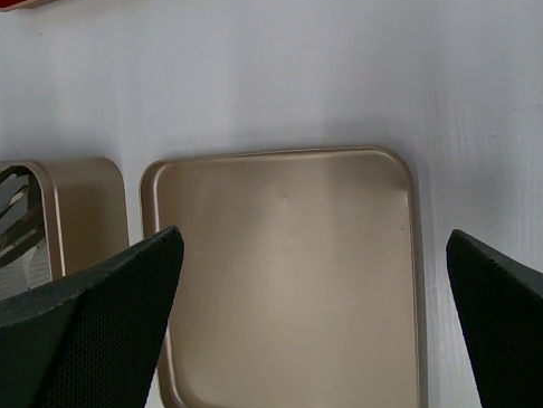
the lid located at <287, 367> horizontal offset from tool tip	left: 1.8 centimetres
TCP to the lid located at <287, 367> along tool axis	0.8 centimetres
